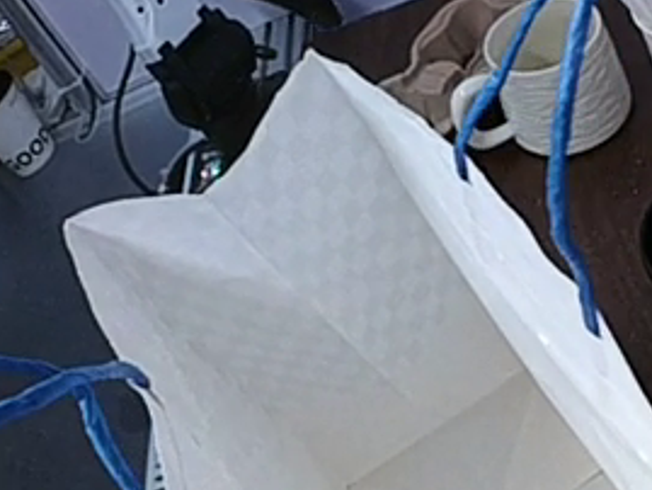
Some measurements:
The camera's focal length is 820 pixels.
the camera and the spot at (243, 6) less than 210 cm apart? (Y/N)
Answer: Y
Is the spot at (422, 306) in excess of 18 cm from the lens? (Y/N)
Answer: Y
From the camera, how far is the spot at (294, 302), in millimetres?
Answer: ~365 mm
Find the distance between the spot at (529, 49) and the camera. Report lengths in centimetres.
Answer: ~60.1 cm
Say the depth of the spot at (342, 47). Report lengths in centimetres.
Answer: ~83.3 cm
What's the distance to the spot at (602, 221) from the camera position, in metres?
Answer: ~0.548 m
